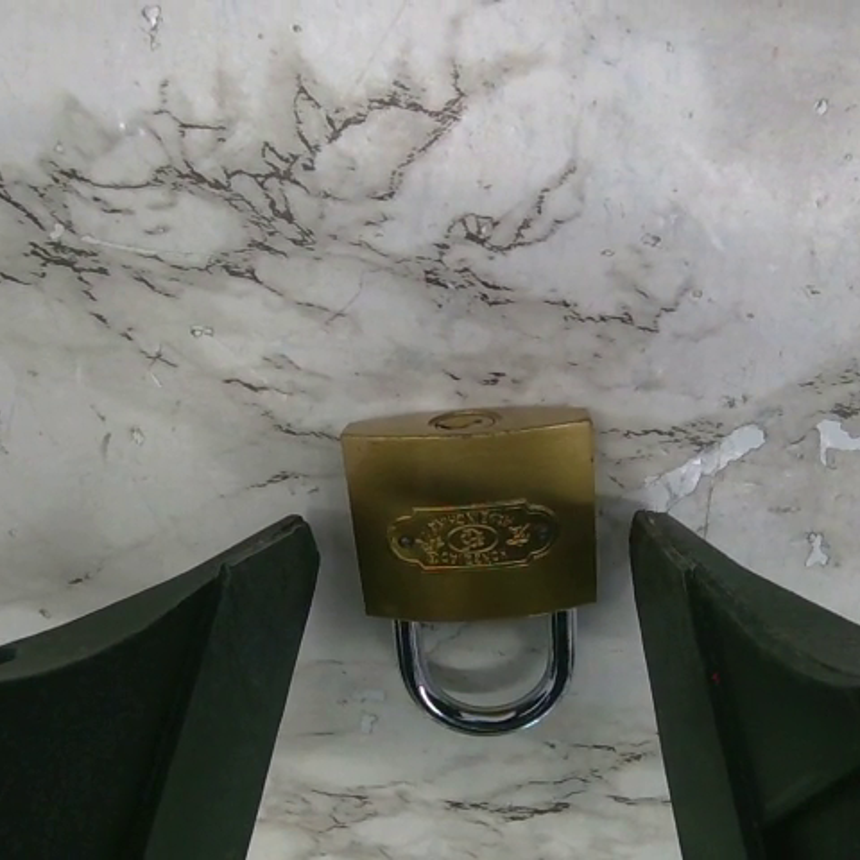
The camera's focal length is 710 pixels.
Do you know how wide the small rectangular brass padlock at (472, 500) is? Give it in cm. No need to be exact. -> roughly 5 centimetres
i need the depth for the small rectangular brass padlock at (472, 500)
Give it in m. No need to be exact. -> Depth: 0.13 metres.
